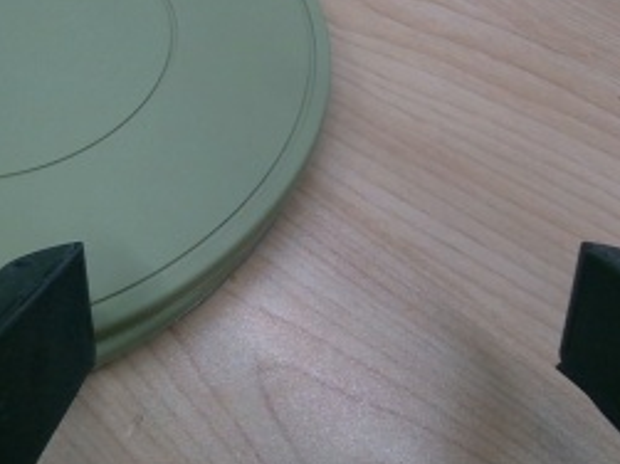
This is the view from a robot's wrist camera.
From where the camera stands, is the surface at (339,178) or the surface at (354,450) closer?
the surface at (354,450)
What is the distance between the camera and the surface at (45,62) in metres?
approx. 0.115 meters
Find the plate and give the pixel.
(6,119)
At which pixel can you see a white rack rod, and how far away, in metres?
I don't see any white rack rod in this image.
